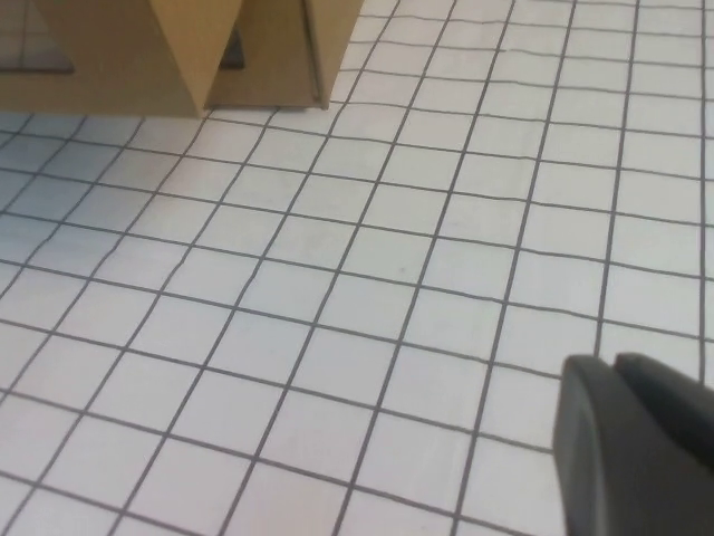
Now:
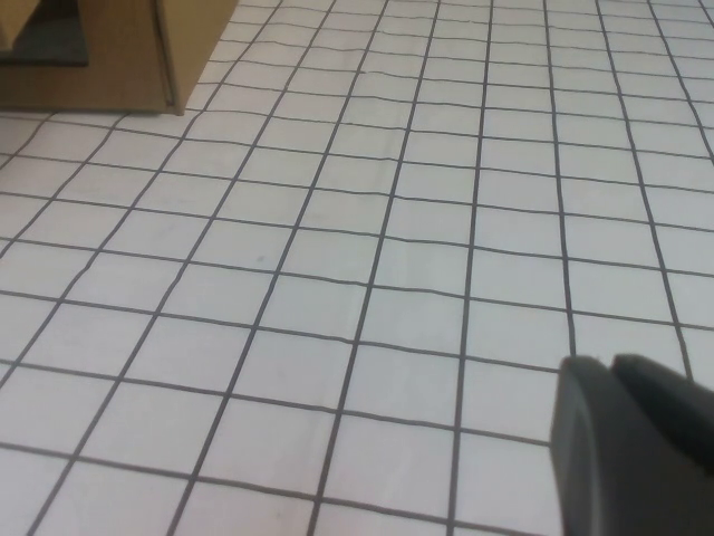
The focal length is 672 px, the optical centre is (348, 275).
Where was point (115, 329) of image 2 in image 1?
[280, 339]
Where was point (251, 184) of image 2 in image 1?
[393, 188]
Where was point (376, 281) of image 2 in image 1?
[511, 298]
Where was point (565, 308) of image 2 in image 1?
[698, 335]
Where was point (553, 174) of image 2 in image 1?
[698, 177]
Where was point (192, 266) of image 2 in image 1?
[342, 276]
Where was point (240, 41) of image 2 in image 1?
[379, 16]
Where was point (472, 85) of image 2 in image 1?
[617, 64]
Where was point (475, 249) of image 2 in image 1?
[611, 265]
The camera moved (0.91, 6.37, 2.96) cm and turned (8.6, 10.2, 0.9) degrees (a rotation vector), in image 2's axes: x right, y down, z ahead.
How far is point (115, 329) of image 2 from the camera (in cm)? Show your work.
In image 1: (280, 339)
Lens distortion: small
Corrected for the turn = (280, 339) rotated by (-8.6, -10.2, -0.9) degrees = (154, 450)
Disparity in y = 450 − 329 = 121 px
Pixels from centre = 450 − 275 = 175 px
Depth = (focal length × move down − pixels from centre × move ahead) ÷ disparity = (672 × 6.37 − 175 × 2.96) ÷ 121 = (4280.64 − 518) ÷ 121 = 3762.64 ÷ 121 = 31.1 cm
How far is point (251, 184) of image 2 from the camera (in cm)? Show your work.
In image 1: (393, 188)
Lens distortion: small
Corrected for the turn = (393, 188) rotated by (-8.6, -10.2, -0.9) degrees = (272, 290)
Disparity in y = 290 − 184 = 106 px
Pixels from centre = 290 − 275 = 15 px
Depth = (focal length × move down − pixels from centre × move ahead) ÷ disparity = (672 × 6.37 − 15 × 2.96) ÷ 106 = (4280.64 − 44.4) ÷ 106 = 4236.24 ÷ 106 = 40.0 cm
